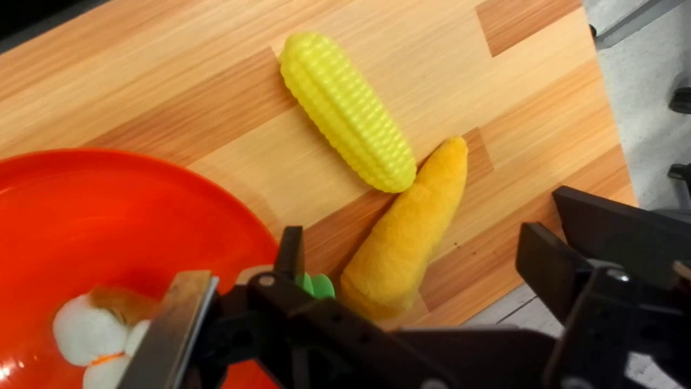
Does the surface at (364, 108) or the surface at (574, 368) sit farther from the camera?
The surface at (364, 108).

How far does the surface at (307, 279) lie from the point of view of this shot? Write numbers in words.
Twenty centimetres.

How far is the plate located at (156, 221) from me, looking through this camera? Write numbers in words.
Nineteen centimetres.

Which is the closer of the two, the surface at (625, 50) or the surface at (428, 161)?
The surface at (428, 161).

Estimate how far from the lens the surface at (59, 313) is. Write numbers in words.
Eighteen centimetres.

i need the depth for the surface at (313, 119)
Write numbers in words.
Nineteen centimetres.

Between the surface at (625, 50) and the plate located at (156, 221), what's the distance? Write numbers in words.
One hundred eight centimetres.

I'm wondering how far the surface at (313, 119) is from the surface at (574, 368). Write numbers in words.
Fourteen centimetres.

